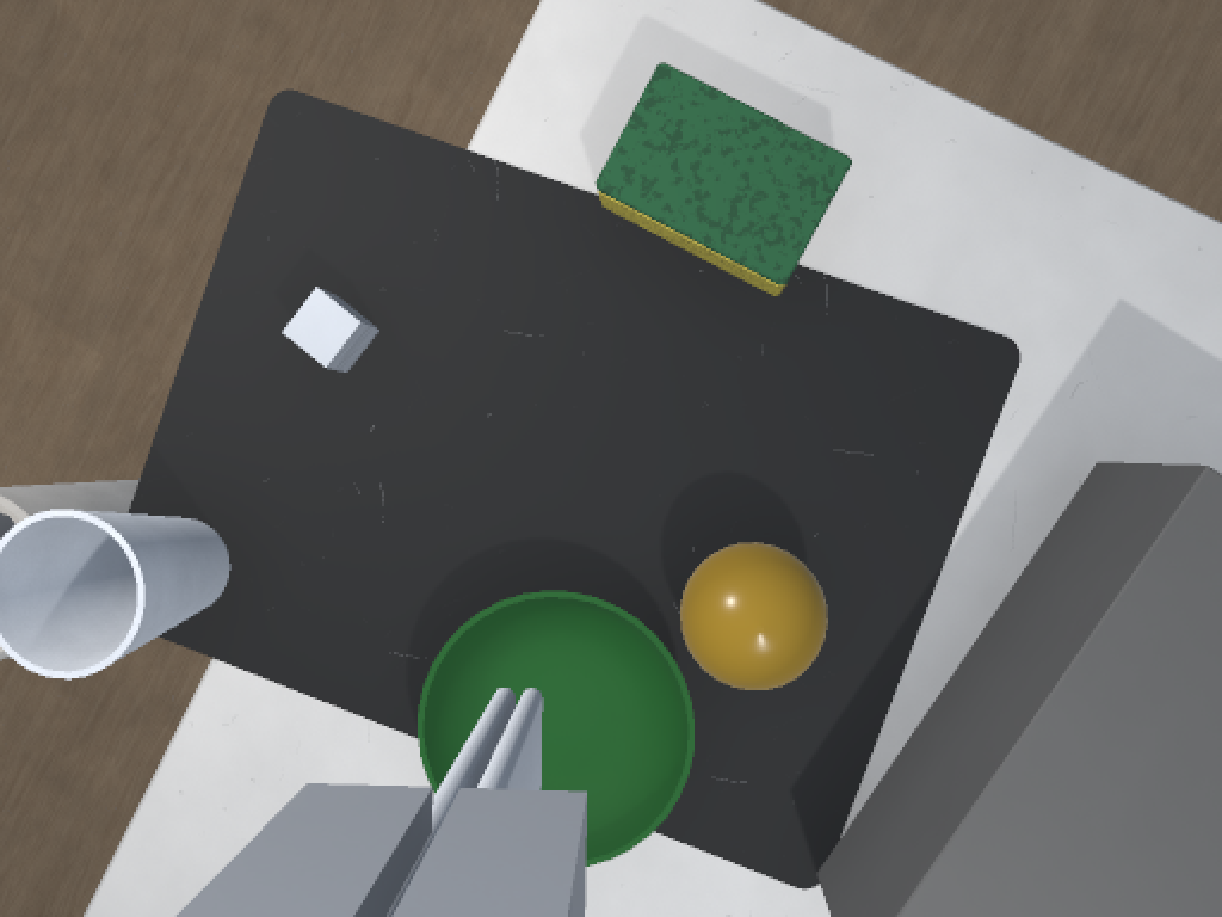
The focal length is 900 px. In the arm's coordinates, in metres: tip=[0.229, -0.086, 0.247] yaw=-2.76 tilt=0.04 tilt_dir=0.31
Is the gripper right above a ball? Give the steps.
Ball: pixel (753, 617)
Going straight down, the gripper lands at: (622, 552)
Error right in the picture ≈ 0.059 m
Error up in the picture ≈ -0.018 m
Picture right, in the arm's axes = (cos(yaw), sin(yaw)) = (cos(-2.76), sin(-2.76)) = (-0.928, -0.372)
Picture up, in the arm's axes = (-sin(yaw), cos(yaw)) = (0.372, -0.928)
Move = error right × picture right + error up × picture up = 0.059 × (-0.928, -0.372) + (-0.018) × (0.372, -0.928) = (-0.061, -0.005) m
Goal = tip + move = (0.229, -0.086) + (-0.061, -0.005) = (0.168, -0.091) m
Distance to move = √((-0.061)² + (-0.005)²) = 0.061 m
Lined up (within 0.02 m)? 0.061 ≥ 0.02, so no
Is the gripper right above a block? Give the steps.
Block: pixel (330, 330)
Going straight down, the gripper lands at: (622, 552)
Error right in the picture ≈ -0.141 m
Error up in the picture ≈ 0.105 m
Picture right, in the arm's axes = (cos(yaw), sin(yaw)) = (cos(-2.76), sin(-2.76)) = (-0.928, -0.372)
Picture up, in the arm's axes = (-sin(yaw), cos(yaw)) = (0.372, -0.928)
Move = error right × picture right + error up × picture up = -0.141 × (-0.928, -0.372) + 0.105 × (0.372, -0.928) = (0.170, -0.045) m
Goal = tip + move = (0.229, -0.086) + (0.170, -0.045) = (0.399, -0.131) m
Distance to move = √(0.170² + (-0.045)²) = 0.176 m
Lined up (within 0.02 m)? 0.176 ≥ 0.02, so no
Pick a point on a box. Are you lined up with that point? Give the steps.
Box: pixel (1070, 731)
Going straight down, the gripper lands at: (622, 552)
Error right in the picture ≈ 0.180 m
Error up in the picture ≈ -0.054 m
Picture right, in the arm's axes = (cos(yaw), sin(yaw)) = (cos(-2.76), sin(-2.76)) = (-0.928, -0.372)
Picture up, in the arm's axes = (-sin(yaw), cos(yaw)) = (0.372, -0.928)
Move = error right × picture right + error up × picture up = 0.180 × (-0.928, -0.372) + (-0.054) × (0.372, -0.928) = (-0.187, -0.017) m
Goal = tip + move = (0.229, -0.086) + (-0.187, -0.017) = (0.042, -0.103) m
Distance to move = √((-0.187)² + (-0.017)²) = 0.188 m
Lined up (within 0.02 m)? 0.188 ≥ 0.02, so no
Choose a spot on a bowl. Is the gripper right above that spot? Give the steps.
Bowl: pixel (588, 708)
Going straight down, the gripper lands at: (622, 552)
Error right in the picture ≈ -0.015 m
Error up in the picture ≈ -0.078 m
Picture right, in the arm's axes = (cos(yaw), sin(yaw)) = (cos(-2.76), sin(-2.76)) = (-0.928, -0.372)
Picture up, in the arm's axes = (-sin(yaw), cos(yaw)) = (0.372, -0.928)
Move = error right × picture right + error up × picture up = -0.015 × (-0.928, -0.372) + (-0.078) × (0.372, -0.928) = (-0.015, 0.078) m
Goal = tip + move = (0.229, -0.086) + (-0.015, 0.078) = (0.214, -0.008) m
Distance to move = √((-0.015)² + 0.078²) = 0.079 m
Lined up (within 0.02 m)? 0.079 ≥ 0.02, so no
